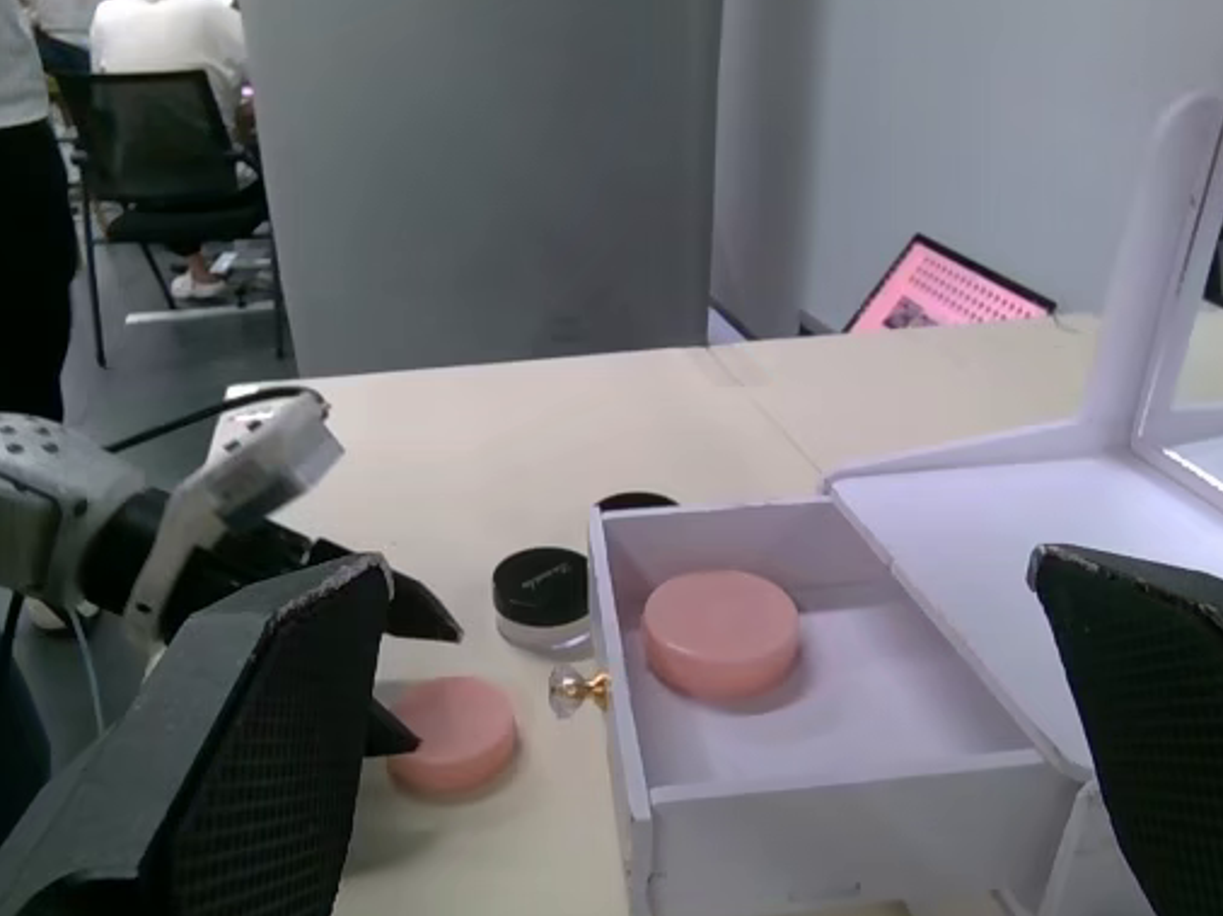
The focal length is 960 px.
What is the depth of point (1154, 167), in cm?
31.0
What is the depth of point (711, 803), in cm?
21.5
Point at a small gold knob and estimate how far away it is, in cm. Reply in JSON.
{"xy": [571, 690], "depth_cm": 29.0}
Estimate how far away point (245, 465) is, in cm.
33.2
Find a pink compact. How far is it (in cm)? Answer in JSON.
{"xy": [721, 629], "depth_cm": 31.3}
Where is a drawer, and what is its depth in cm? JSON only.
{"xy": [883, 781], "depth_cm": 21.8}
